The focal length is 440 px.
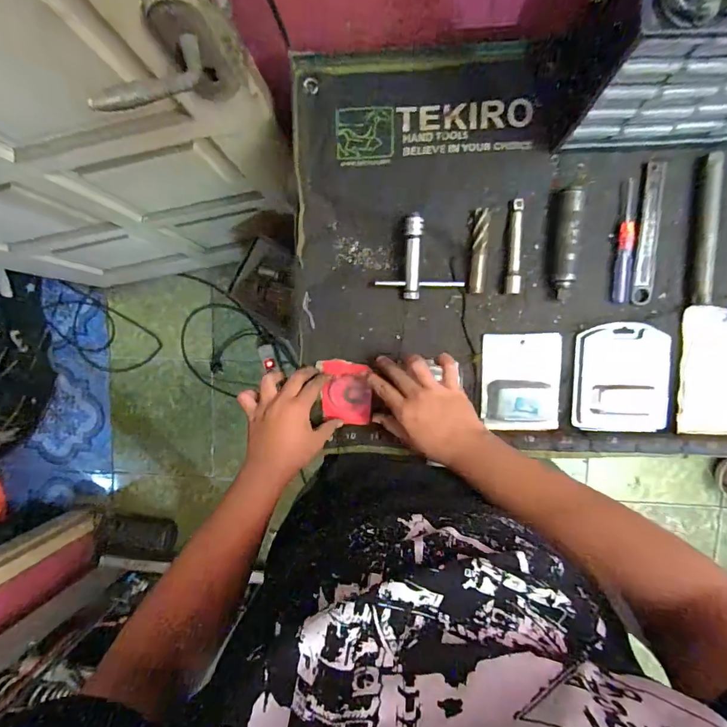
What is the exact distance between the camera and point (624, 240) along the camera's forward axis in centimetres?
57.2

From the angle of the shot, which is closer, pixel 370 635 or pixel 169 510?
pixel 370 635

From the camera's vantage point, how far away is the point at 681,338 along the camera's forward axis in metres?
0.571

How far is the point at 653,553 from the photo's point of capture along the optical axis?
323 mm

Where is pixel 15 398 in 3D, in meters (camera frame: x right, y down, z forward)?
(-1.112, 0.119, 1.359)

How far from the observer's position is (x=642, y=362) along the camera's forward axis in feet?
1.882

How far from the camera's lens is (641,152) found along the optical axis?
22.31 inches

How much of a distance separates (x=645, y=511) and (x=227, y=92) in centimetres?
148.9

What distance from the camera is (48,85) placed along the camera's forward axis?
538 mm

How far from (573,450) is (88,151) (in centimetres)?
82.8

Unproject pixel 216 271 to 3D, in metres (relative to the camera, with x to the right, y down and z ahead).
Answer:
(-0.449, -0.270, 1.342)

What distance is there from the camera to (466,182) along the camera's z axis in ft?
1.938

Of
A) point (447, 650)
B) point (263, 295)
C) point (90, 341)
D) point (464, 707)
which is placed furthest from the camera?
point (90, 341)

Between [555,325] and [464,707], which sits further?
[555,325]

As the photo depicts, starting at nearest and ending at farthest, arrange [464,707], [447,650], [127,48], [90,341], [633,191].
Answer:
[464,707]
[447,650]
[127,48]
[633,191]
[90,341]

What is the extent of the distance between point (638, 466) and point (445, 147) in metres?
1.185

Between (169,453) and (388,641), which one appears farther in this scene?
(169,453)

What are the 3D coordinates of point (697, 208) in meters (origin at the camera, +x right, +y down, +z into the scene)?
(0.409, -0.186, 0.563)

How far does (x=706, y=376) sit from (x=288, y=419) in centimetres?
53.7

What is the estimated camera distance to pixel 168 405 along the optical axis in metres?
1.410

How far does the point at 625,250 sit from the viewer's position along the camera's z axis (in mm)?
572

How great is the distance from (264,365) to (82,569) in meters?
0.839

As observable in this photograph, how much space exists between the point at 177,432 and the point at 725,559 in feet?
5.687
